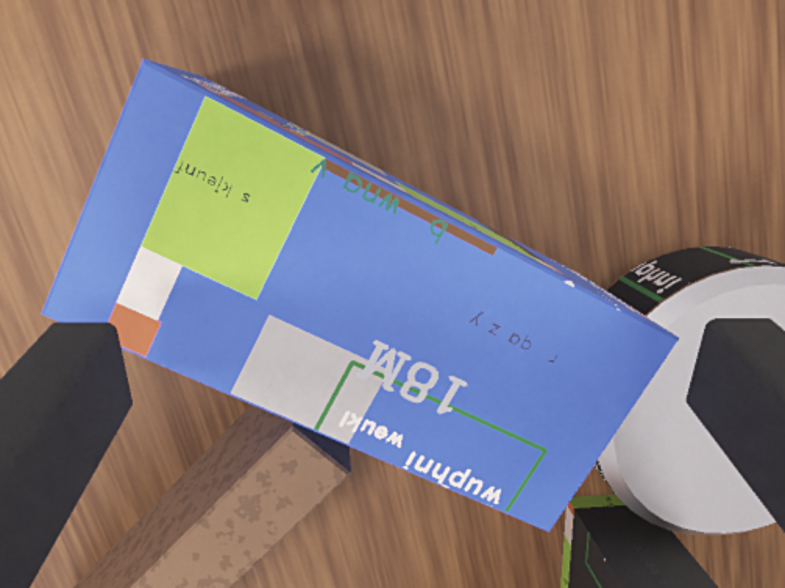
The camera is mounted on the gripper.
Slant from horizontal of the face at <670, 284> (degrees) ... 89
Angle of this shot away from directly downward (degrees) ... 17
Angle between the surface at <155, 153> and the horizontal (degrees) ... 0
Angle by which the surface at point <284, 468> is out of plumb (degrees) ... 90
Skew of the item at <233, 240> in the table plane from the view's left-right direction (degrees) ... 28
